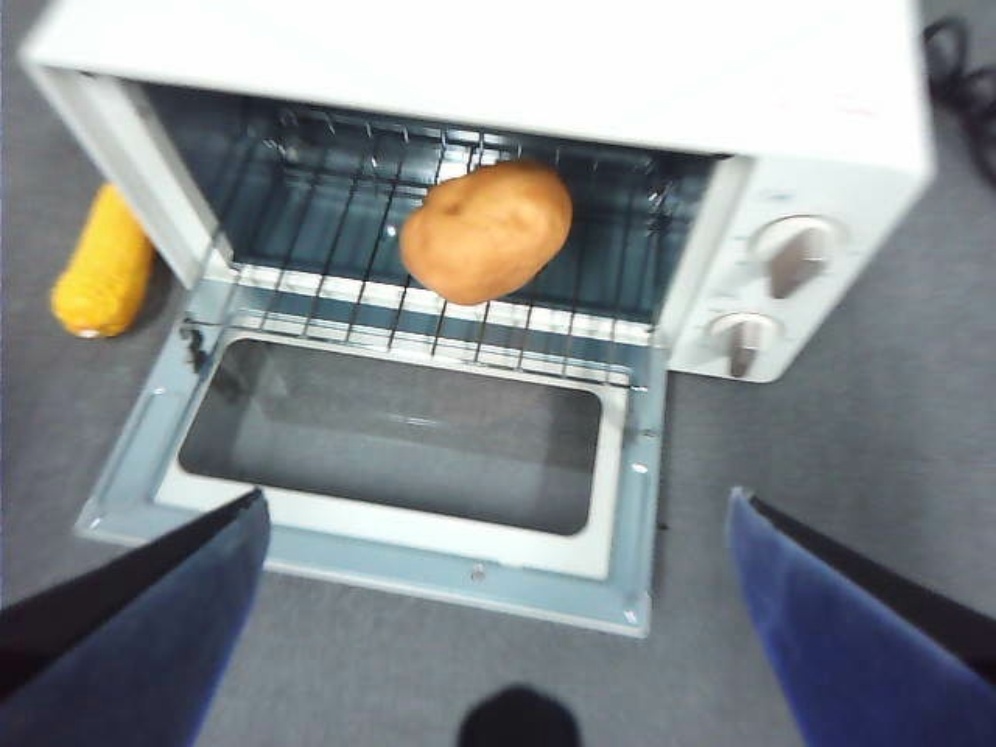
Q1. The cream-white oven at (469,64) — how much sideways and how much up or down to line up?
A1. left by 1.6 cm; up by 8.5 cm

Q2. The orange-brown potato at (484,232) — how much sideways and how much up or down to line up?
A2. left by 1.2 cm; up by 1.4 cm

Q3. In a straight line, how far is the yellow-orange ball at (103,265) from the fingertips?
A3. 39.9 cm

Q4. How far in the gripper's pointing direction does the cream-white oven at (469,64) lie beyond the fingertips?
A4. 19.0 cm

